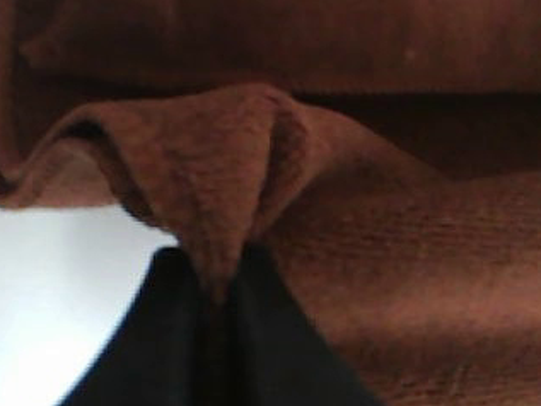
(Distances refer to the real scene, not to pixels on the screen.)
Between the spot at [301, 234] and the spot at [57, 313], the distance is 7 cm.
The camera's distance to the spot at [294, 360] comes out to 9 cm.
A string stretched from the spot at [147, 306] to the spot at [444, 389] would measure 8 cm.
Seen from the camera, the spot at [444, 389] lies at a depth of 16 cm.
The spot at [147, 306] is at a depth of 10 cm.
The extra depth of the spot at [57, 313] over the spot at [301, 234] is 4 cm.
